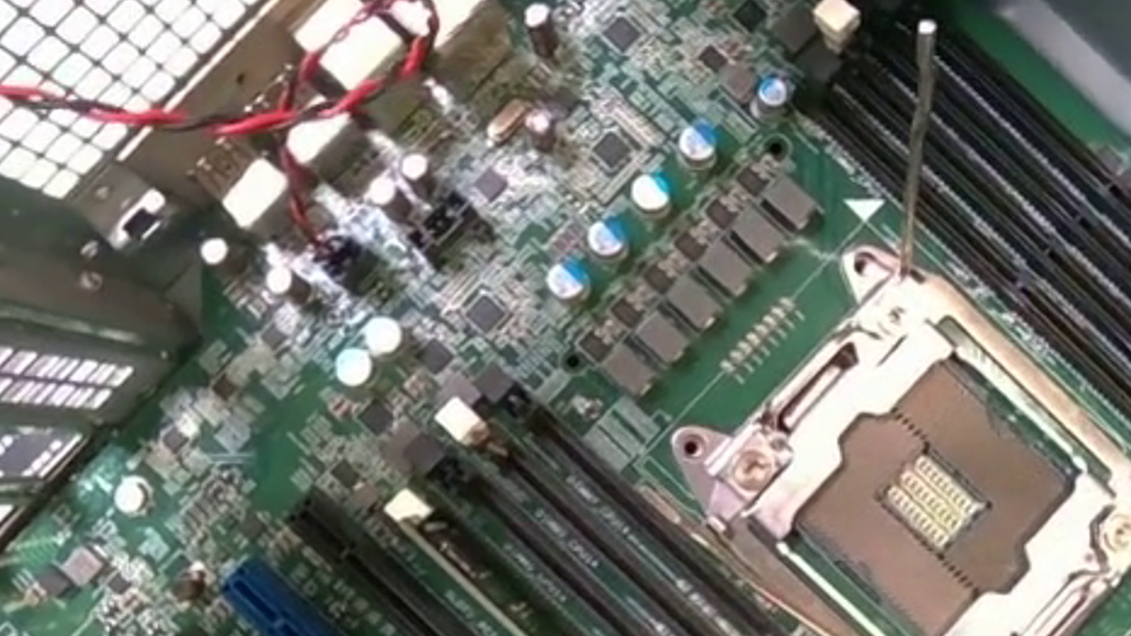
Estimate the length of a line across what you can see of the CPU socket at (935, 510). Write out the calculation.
Real span ~ 8.4 cm
Edges: (792, 379), (1071, 635)
Apparent span = sqrt((1071 - 792)**2 + (635 - 379)**2) = 379 px
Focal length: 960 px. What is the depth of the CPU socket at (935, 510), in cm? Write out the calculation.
Distance from the camera = focal length * real span / apparent span = 960 * 8.4 / 379 = 21.3 cm
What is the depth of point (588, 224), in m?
0.216
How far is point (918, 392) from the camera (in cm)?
21.4
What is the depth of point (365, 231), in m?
0.214
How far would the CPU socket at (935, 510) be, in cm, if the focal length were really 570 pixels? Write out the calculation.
Distance from the camera = focal length * real span / apparent span = 570 * 8.4 / 379 = 12.6 cm
